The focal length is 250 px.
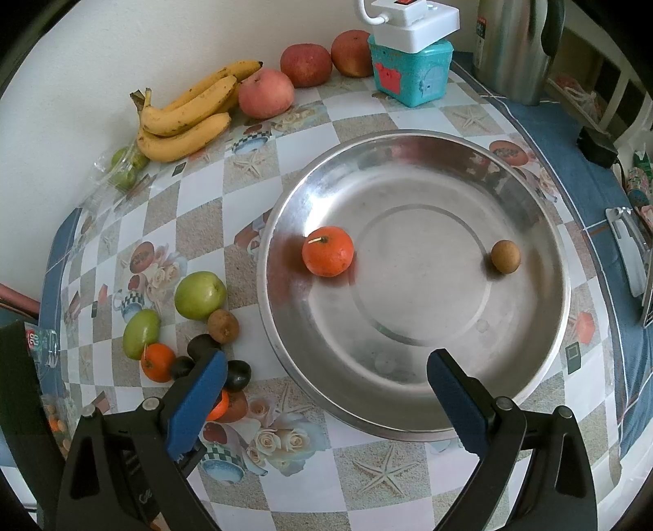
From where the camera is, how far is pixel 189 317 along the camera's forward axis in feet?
0.59

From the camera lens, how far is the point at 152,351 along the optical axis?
0.17 m

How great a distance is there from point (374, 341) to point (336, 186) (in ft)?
0.41

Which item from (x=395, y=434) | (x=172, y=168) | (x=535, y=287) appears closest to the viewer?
(x=395, y=434)

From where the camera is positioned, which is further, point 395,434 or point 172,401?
point 395,434

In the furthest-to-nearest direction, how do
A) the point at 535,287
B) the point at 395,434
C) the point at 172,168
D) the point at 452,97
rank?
the point at 172,168
the point at 452,97
the point at 535,287
the point at 395,434

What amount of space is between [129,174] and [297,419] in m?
0.42

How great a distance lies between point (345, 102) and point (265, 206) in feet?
0.55

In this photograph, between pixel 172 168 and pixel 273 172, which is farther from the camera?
pixel 172 168

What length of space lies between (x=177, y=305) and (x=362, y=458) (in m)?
0.18

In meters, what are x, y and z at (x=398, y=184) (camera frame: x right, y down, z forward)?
(0.063, -0.083, 0.198)

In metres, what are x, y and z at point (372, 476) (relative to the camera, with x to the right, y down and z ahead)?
(0.034, 0.141, 0.138)

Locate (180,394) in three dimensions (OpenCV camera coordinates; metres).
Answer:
(-0.051, 0.040, 0.070)

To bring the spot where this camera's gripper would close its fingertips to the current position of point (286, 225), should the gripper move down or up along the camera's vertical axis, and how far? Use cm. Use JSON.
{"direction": "up", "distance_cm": 7.8}

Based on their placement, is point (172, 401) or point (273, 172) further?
point (273, 172)

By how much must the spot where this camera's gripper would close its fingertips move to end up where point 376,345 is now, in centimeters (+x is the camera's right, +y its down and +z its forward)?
(3.4, 0.8, 3.8)

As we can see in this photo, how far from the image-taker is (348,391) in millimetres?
146

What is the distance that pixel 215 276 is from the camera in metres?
0.18

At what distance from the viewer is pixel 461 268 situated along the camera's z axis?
0.17 m

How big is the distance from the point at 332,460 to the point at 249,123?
37.5 centimetres

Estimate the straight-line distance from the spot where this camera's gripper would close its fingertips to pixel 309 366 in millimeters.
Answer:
29

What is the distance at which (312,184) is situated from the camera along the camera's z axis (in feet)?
0.61

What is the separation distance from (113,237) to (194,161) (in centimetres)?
17.3

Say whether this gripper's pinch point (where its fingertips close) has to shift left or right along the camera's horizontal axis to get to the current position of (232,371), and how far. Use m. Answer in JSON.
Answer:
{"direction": "left", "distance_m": 0.068}

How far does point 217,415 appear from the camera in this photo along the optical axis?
6.08 inches

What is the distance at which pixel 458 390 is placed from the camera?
7.6cm

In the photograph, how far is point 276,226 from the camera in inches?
6.94
